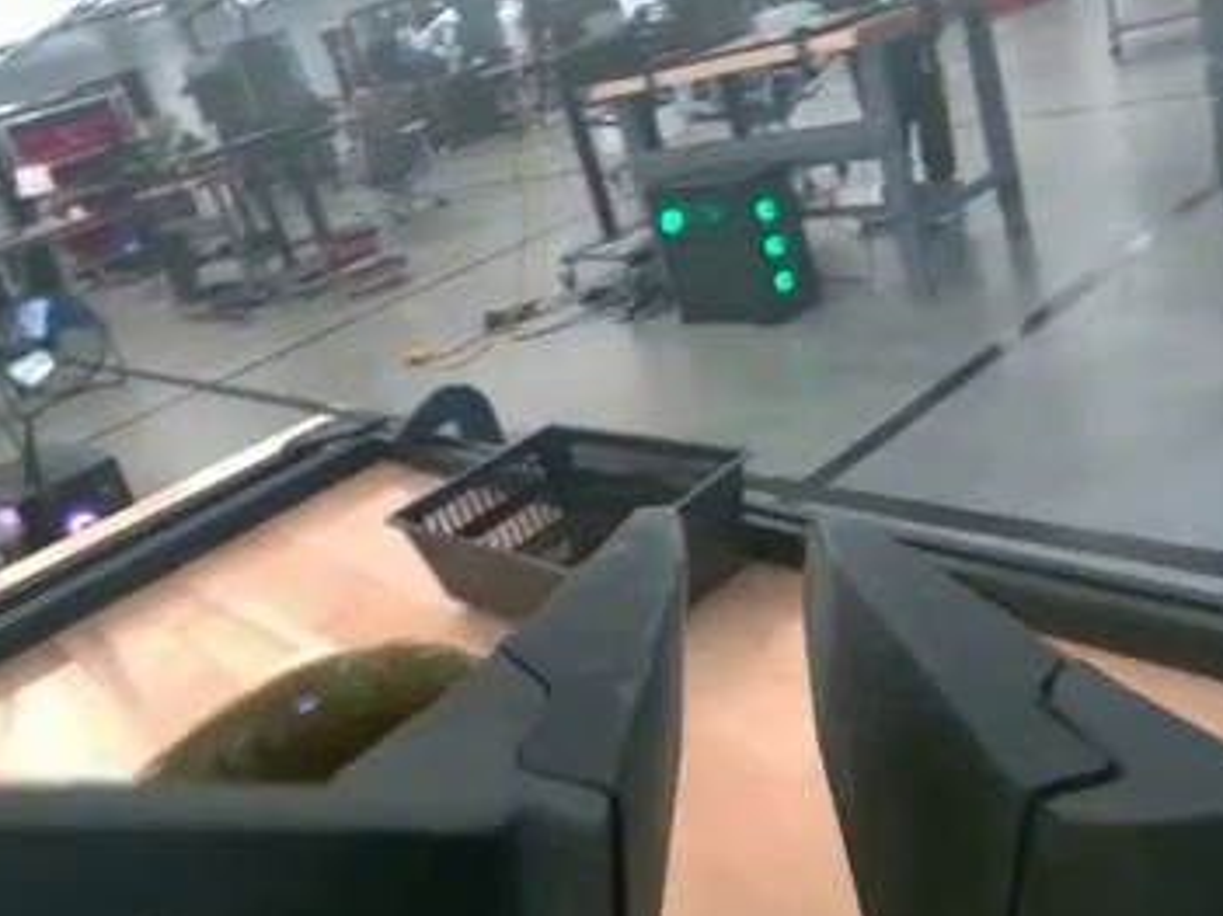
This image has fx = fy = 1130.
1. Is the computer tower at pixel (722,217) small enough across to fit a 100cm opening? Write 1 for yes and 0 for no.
1
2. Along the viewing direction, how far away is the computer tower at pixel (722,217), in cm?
383cm from the camera.
